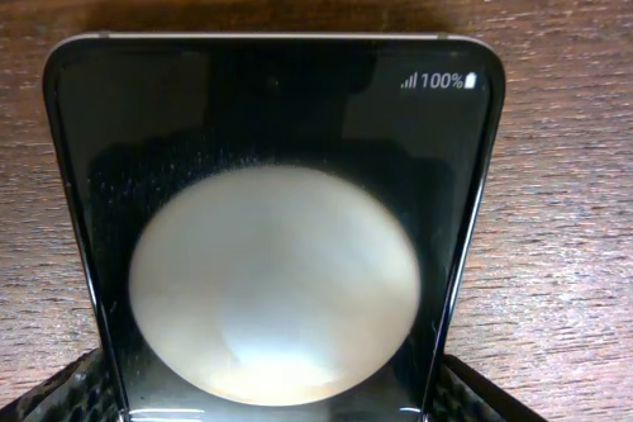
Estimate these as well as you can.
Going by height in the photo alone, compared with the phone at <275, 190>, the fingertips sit lower.
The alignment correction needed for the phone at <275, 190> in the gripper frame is 0 cm to the left and 5 cm up.
